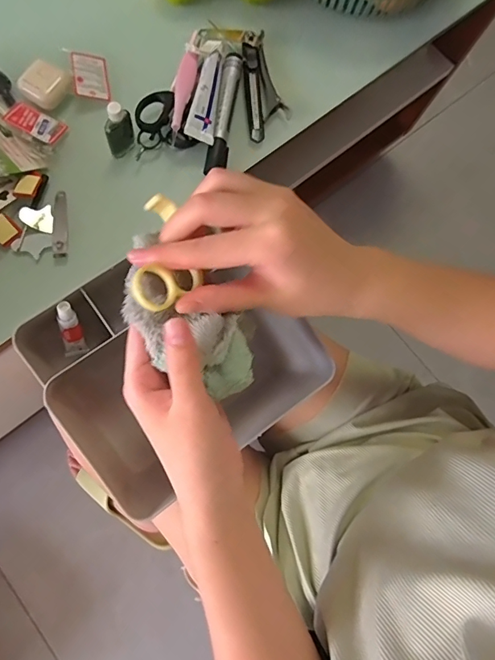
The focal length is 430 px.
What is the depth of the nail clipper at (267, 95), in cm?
43.6
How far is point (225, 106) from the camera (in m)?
0.415
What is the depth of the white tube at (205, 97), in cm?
41.3
